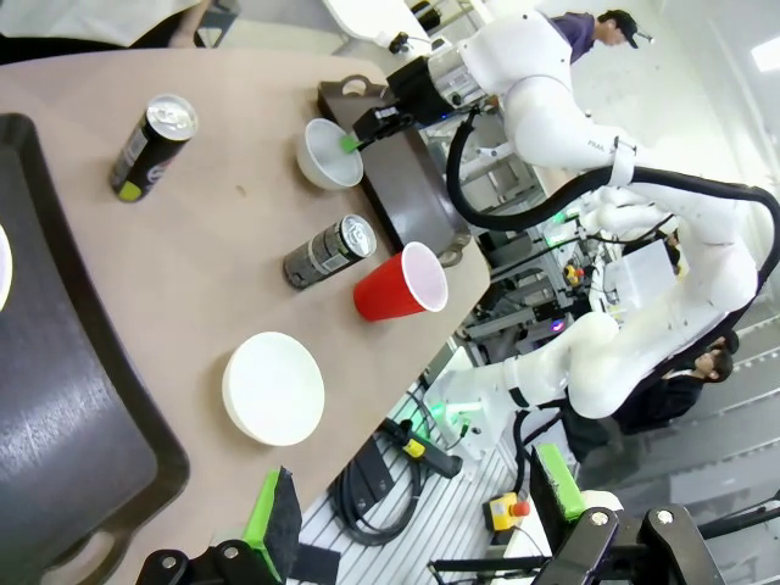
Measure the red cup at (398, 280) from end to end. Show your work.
Actual span ≈ 12.4 cm
Edges: (355, 287), (443, 274)
Span in the image = √((443 - 355)² + (287 - 274)²) = 89 px
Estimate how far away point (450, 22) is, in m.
2.894
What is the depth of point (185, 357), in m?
0.398
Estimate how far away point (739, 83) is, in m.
2.296
